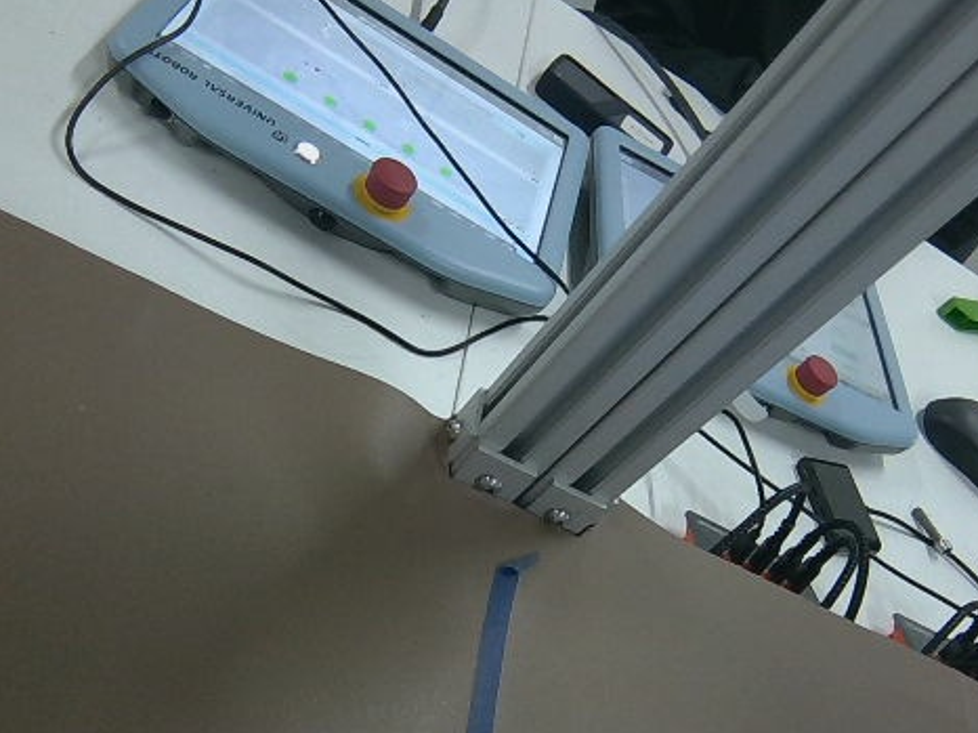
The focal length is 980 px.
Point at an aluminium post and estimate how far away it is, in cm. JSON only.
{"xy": [718, 255], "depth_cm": 29.5}
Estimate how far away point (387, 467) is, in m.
0.372
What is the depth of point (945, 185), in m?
0.265
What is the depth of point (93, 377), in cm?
33.1
